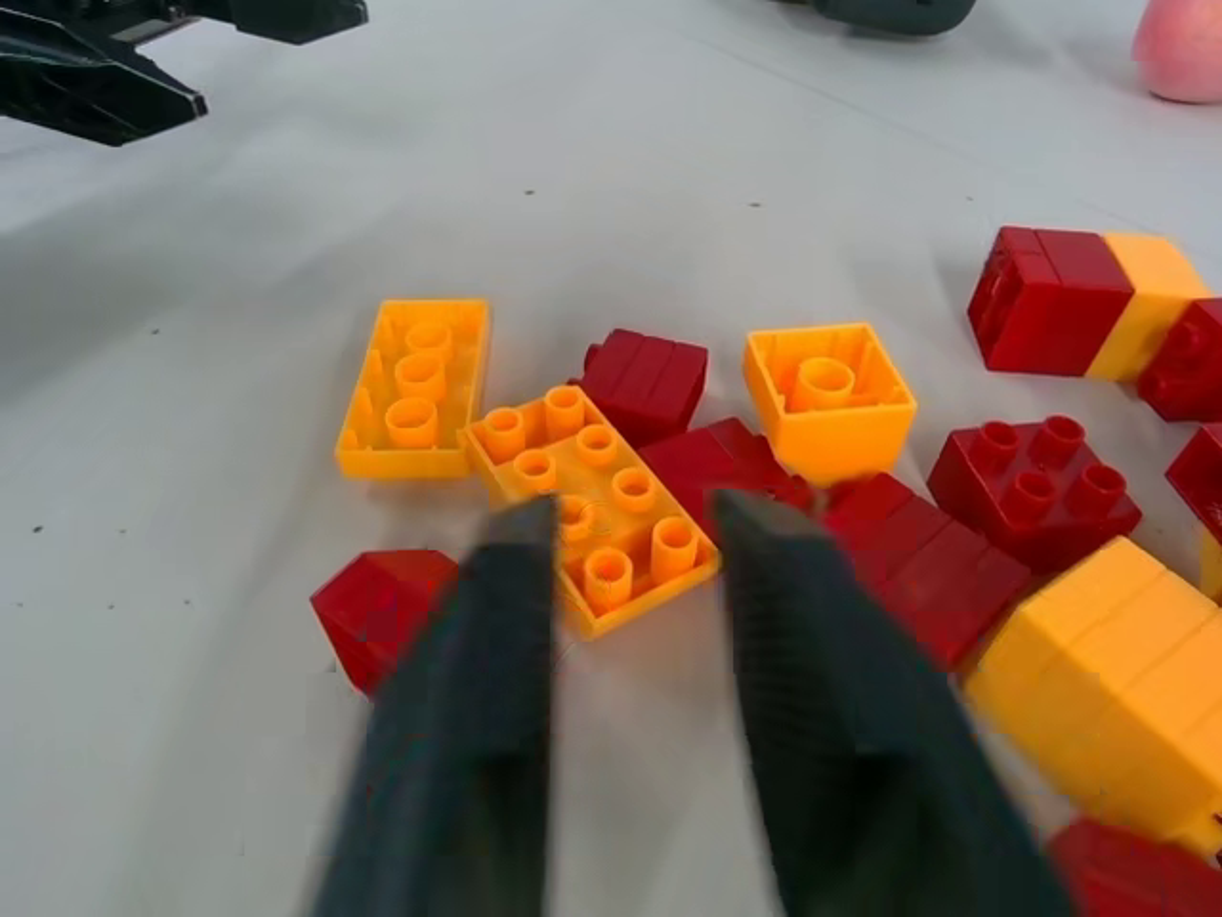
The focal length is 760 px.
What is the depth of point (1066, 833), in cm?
12.2
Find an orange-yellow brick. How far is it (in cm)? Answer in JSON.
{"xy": [829, 392], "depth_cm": 17.9}
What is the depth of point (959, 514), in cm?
17.7
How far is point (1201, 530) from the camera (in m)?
0.182
